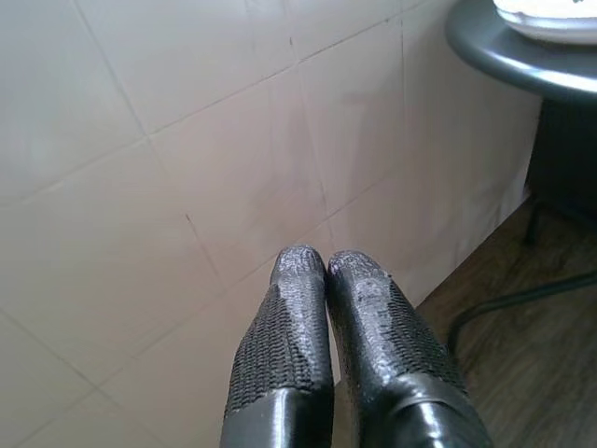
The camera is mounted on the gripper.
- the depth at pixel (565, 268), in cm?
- 95.0 centimetres
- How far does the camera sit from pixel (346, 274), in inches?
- 3.1 inches
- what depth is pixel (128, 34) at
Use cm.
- 32.7 centimetres
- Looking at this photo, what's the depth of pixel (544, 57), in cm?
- 31.7 centimetres
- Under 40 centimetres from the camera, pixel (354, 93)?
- No
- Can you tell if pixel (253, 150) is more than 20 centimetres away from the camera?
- Yes
